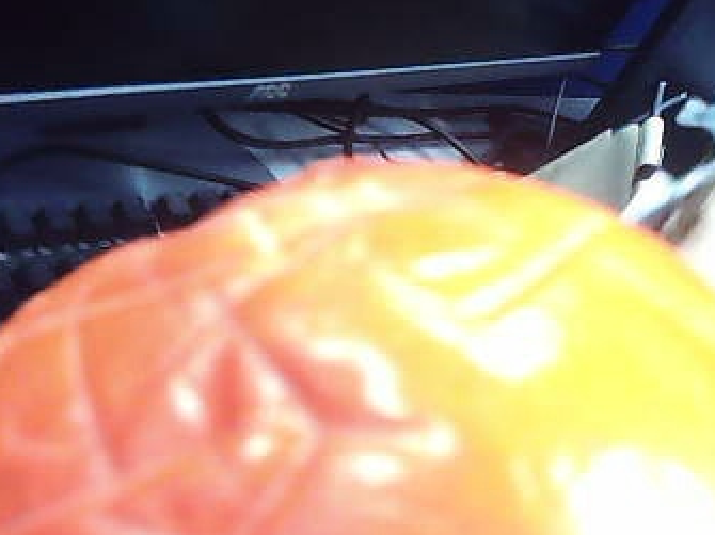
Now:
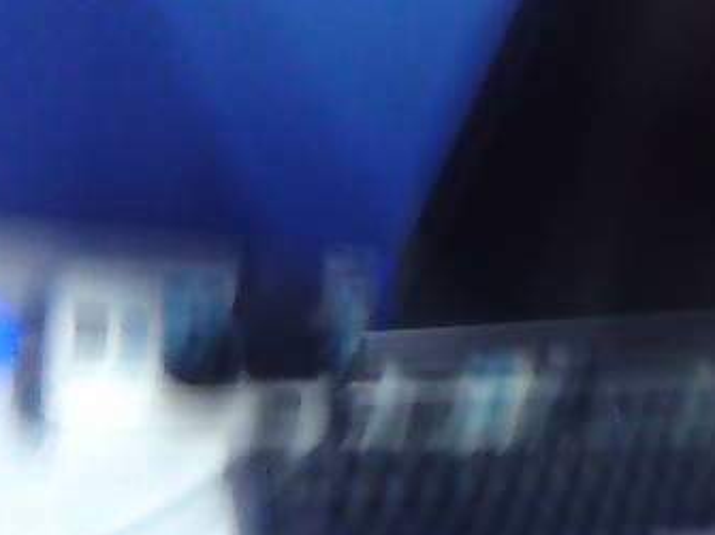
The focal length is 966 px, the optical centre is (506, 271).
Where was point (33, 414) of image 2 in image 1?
out of view
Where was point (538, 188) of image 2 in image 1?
out of view
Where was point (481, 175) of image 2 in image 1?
out of view
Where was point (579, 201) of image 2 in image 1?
out of view
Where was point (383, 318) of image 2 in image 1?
out of view
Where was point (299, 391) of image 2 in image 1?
out of view
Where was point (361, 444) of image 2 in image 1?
out of view
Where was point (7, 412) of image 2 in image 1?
out of view
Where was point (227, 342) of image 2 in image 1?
out of view
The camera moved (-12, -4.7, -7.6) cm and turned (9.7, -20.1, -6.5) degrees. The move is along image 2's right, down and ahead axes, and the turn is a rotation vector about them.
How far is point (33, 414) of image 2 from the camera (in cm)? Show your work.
Match in image 1: out of view, so can't triangulate
Estimated depth ≈ 50.1 cm
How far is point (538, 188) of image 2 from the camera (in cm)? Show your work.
Match in image 1: out of view, so can't triangulate
Estimated depth ≈ 39.1 cm
